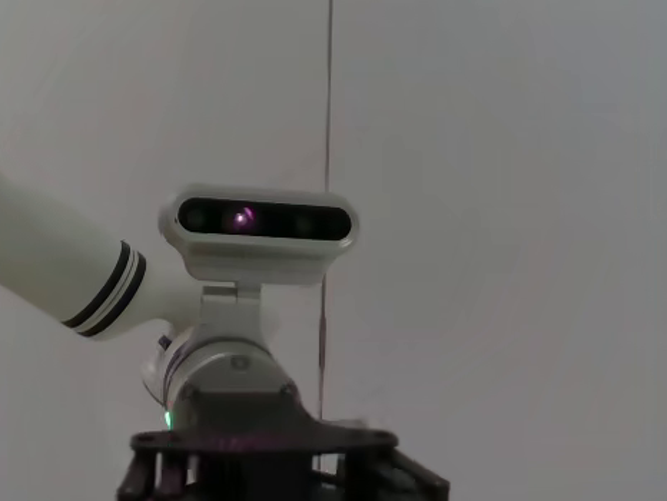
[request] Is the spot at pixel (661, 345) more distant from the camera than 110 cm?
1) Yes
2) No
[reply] 2) No
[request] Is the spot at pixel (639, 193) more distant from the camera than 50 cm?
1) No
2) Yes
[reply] 2) Yes
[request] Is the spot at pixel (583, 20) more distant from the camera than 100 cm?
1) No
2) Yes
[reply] 1) No
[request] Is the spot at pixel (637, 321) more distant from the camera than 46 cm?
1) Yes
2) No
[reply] 1) Yes
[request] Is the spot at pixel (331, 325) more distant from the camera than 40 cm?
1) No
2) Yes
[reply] 2) Yes
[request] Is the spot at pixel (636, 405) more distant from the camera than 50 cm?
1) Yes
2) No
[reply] 1) Yes
